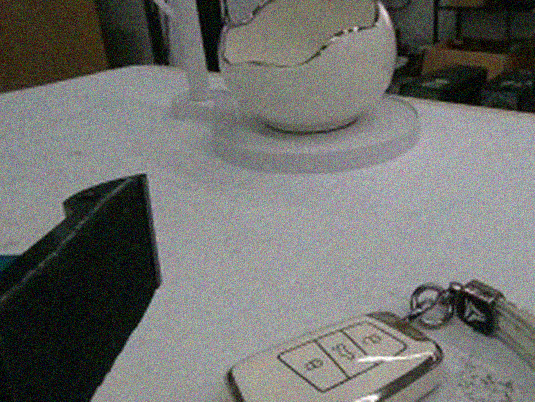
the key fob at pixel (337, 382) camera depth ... 15.2 centimeters
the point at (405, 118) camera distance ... 37.3 centimeters
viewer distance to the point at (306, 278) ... 22.7 centimeters
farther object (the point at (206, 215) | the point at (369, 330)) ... the point at (206, 215)
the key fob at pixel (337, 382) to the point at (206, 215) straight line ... 16.1 centimeters
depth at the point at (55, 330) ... 6.8 centimeters
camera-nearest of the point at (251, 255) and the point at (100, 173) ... the point at (251, 255)
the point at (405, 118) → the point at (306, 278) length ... 19.9 centimeters
